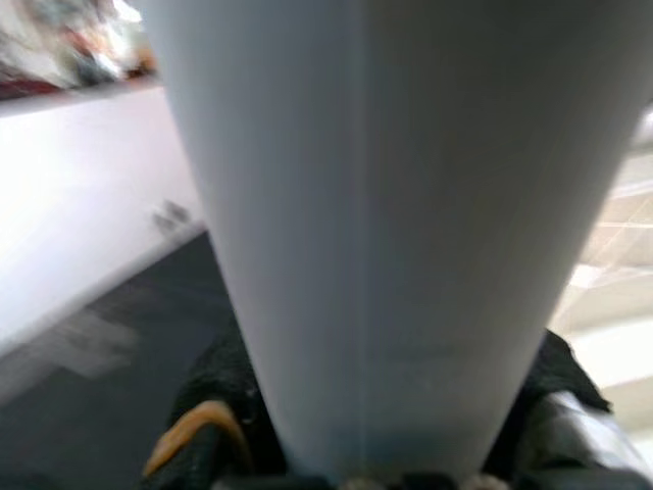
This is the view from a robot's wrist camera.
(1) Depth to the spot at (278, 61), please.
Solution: 3.8 centimeters
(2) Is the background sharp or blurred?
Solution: The background is blurred.
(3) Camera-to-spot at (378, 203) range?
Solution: 4.4 centimeters
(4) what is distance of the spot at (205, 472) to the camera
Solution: 6.1 centimeters
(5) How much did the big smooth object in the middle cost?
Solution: Can't tell from the photo.
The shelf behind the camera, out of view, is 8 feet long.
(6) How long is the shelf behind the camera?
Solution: 8 feet.
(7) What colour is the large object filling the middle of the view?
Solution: Grey.
